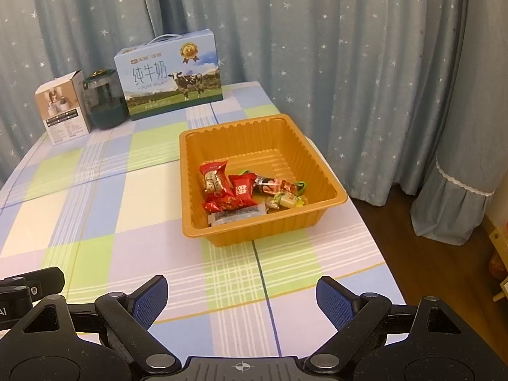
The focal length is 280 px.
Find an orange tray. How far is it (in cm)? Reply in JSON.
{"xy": [271, 147], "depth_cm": 55.4}
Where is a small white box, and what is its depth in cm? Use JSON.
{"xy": [60, 101], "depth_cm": 63.4}
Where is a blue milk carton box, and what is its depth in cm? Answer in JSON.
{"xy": [171, 72], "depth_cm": 67.8}
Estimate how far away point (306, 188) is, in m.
0.446
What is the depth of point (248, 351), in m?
0.289
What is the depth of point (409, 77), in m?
0.907
